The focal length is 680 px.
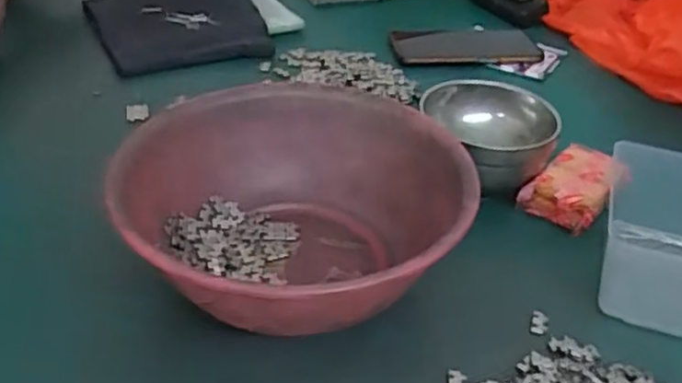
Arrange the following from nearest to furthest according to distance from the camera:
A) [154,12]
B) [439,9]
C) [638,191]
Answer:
[638,191], [154,12], [439,9]

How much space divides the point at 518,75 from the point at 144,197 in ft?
1.455

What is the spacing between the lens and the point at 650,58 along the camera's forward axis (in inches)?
26.52

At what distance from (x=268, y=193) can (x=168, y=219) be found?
0.266 feet

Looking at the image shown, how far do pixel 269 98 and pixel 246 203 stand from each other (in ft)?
0.256

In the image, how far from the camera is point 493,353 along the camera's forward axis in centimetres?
40.6

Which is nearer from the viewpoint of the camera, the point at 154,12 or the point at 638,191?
the point at 638,191

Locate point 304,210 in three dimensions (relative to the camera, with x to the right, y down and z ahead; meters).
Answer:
(-0.027, 0.014, 0.510)

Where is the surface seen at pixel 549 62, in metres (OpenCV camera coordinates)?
(0.235, -0.145, 0.757)

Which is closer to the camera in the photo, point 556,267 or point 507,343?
point 507,343

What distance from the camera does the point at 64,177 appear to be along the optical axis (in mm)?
567

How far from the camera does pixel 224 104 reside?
48.6cm

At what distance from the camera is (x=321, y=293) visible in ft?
1.091

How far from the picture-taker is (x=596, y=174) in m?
0.531

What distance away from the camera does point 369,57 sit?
730 millimetres

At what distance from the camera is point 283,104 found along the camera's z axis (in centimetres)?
50.1

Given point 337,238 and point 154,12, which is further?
point 154,12

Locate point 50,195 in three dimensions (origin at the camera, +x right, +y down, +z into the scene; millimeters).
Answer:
(-226, 3, 542)

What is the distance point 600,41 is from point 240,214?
48.9 cm

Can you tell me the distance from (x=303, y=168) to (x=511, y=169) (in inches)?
6.07

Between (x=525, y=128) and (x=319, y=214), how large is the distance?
0.179 m

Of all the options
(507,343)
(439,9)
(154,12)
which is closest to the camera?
(507,343)

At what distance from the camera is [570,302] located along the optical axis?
1.459 ft
